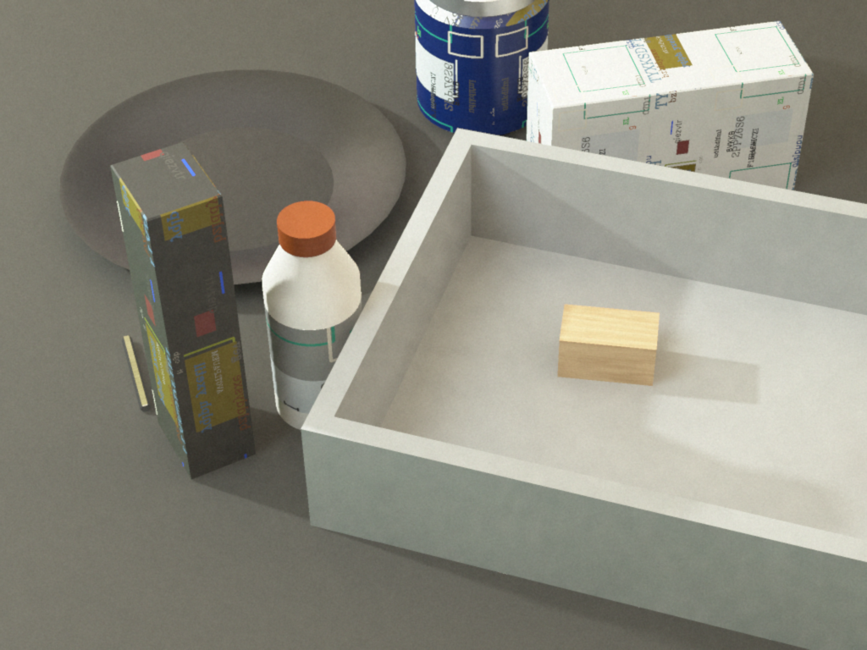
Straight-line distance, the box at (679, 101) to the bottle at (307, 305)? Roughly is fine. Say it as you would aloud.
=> two hundred eighty-eight millimetres
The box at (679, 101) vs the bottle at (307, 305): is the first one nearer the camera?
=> no
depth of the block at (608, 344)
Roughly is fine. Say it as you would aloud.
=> nine hundred forty millimetres
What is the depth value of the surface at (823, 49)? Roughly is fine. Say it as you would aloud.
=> one thousand two hundred two millimetres
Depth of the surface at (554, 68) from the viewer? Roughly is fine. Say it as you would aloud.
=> one thousand thirty-two millimetres
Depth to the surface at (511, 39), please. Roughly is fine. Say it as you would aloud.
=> one thousand seventy-five millimetres
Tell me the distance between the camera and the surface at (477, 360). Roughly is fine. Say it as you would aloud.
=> nine hundred seventy-four millimetres
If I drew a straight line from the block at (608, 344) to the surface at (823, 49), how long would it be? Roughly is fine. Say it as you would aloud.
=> three hundred eighty-one millimetres
